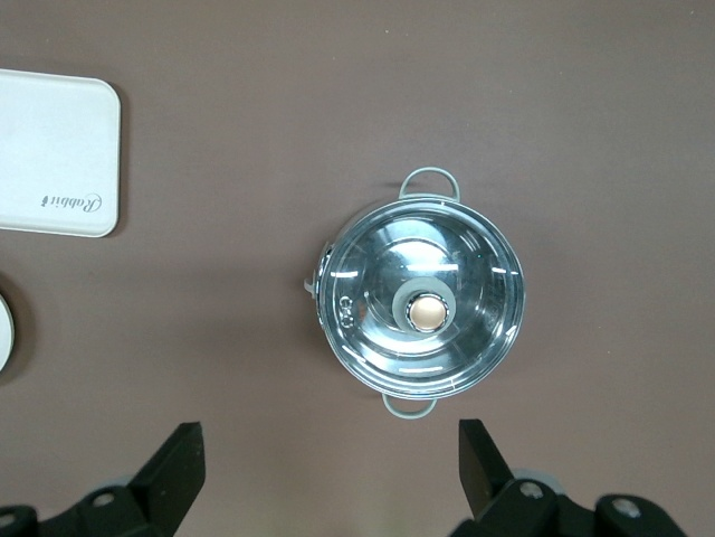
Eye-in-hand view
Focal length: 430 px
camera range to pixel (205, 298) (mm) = 633
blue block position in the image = not in the image
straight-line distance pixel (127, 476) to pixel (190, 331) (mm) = 258
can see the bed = no
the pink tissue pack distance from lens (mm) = no pink tissue pack in view
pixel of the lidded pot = (423, 292)
